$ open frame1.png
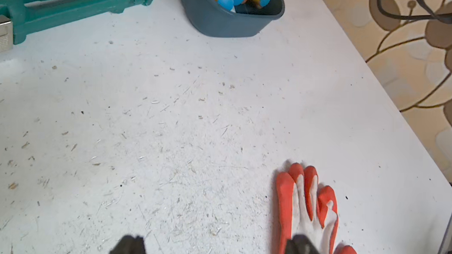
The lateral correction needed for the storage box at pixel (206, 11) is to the left.
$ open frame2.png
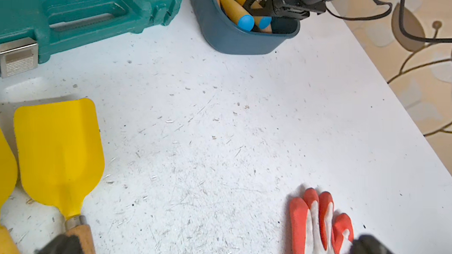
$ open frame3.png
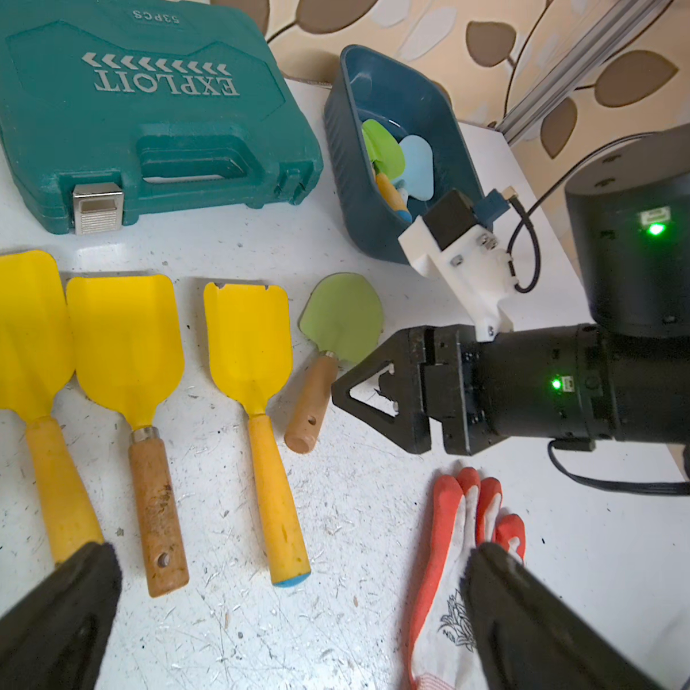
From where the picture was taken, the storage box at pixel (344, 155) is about 41 cm away.
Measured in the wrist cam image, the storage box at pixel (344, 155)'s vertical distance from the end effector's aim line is 7 cm up.
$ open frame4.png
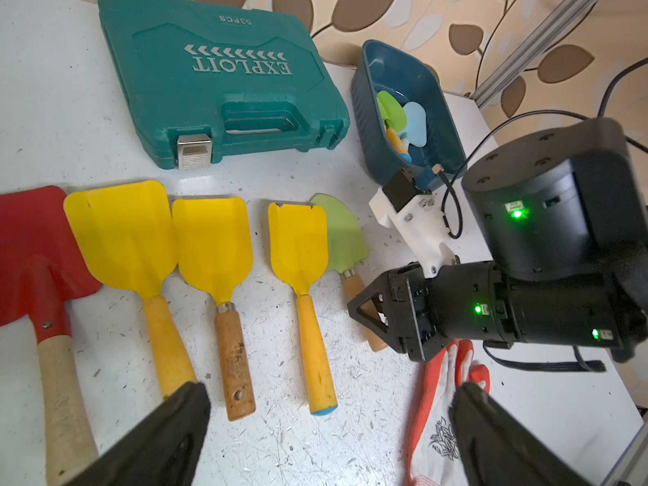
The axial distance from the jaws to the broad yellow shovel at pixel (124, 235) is 15 cm.
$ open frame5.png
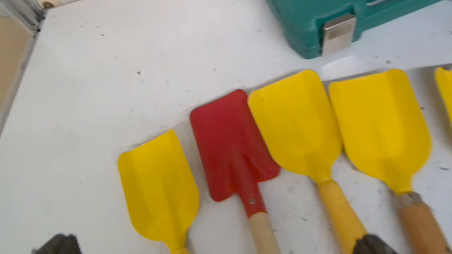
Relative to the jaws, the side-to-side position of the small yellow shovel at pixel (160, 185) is 5 cm left.
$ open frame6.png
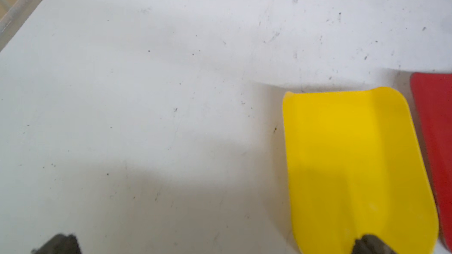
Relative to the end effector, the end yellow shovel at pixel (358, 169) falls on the right.
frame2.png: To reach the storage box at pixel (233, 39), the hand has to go right.
